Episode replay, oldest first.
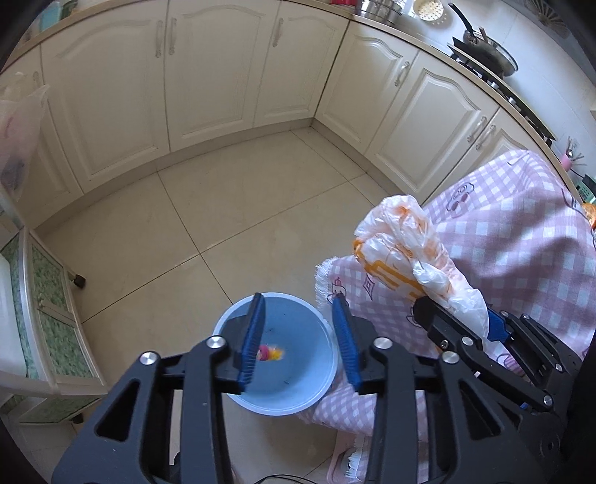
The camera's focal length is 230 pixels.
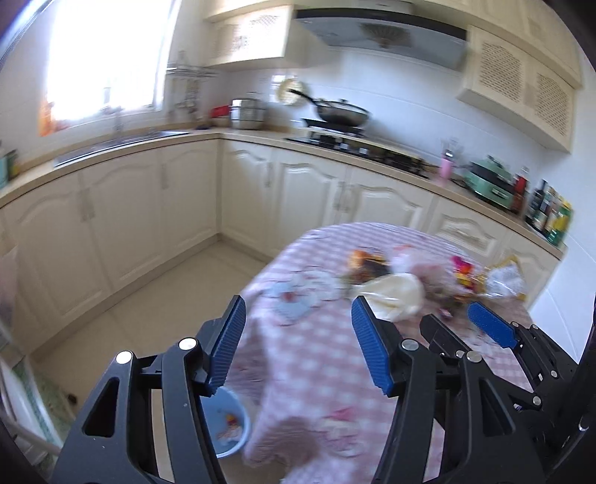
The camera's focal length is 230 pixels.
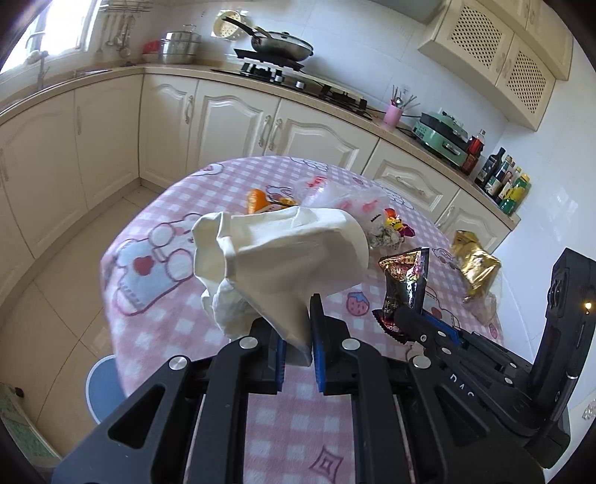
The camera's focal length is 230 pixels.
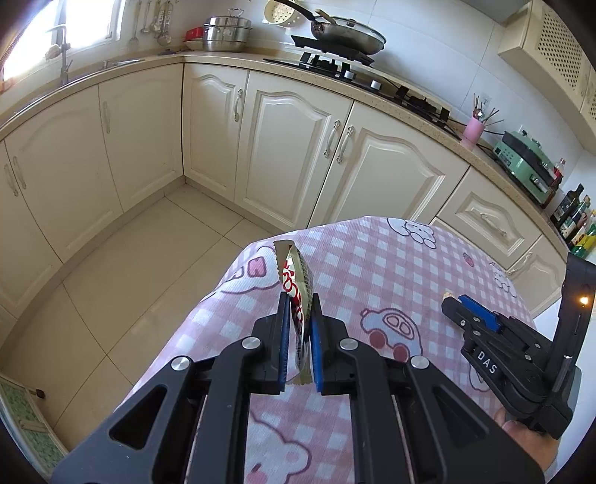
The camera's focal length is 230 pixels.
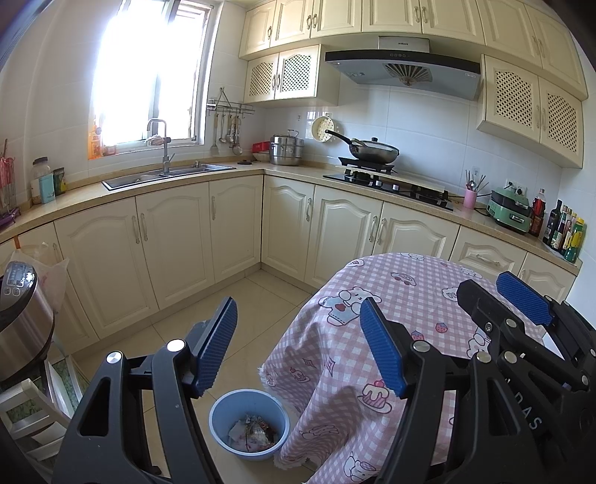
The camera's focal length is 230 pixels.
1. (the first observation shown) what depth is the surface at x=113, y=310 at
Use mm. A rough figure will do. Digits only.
540
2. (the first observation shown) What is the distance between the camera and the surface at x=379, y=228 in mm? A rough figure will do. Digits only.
142
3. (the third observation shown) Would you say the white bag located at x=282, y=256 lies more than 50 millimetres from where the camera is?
Yes.
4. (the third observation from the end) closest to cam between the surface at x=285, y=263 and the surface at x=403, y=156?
surface at x=285, y=263
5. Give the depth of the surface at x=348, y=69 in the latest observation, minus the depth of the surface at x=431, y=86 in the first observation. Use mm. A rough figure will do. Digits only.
495
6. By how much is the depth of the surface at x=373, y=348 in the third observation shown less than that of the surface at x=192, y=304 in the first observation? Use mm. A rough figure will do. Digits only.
566
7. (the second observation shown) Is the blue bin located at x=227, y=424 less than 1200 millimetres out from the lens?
Yes.
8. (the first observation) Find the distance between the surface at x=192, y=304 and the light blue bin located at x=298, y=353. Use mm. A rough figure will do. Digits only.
352
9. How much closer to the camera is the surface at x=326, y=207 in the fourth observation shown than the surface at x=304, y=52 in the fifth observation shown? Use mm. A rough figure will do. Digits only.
375
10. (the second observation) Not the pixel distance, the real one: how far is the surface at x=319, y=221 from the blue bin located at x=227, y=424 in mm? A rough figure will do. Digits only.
1022
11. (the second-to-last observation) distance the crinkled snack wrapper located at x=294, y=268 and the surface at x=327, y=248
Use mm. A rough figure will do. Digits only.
113
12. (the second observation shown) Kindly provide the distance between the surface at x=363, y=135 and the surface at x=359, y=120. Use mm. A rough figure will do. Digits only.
195
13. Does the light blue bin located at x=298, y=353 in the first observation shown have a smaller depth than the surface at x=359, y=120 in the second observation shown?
Yes.
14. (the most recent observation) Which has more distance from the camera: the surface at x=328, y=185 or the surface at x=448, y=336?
surface at x=328, y=185
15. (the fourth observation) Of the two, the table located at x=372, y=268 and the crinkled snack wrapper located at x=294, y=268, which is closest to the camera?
crinkled snack wrapper
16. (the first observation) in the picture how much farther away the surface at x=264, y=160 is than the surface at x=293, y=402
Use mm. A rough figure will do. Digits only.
674
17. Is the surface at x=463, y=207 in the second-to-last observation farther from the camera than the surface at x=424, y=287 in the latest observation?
Yes.
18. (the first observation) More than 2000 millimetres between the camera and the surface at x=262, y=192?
No.
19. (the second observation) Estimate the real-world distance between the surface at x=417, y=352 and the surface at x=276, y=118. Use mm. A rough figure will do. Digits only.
1868
